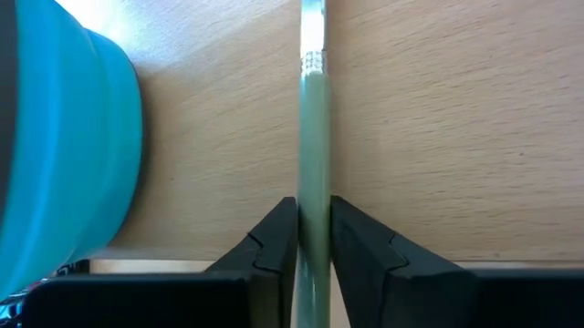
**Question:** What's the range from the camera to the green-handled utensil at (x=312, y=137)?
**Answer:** 9.6 cm

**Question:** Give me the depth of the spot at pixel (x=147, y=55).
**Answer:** 16.6 cm

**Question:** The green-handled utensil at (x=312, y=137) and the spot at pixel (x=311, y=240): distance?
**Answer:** 3.3 cm

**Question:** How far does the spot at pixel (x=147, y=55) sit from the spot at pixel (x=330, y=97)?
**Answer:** 12.0 cm

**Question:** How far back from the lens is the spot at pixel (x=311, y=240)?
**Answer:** 9.1 cm

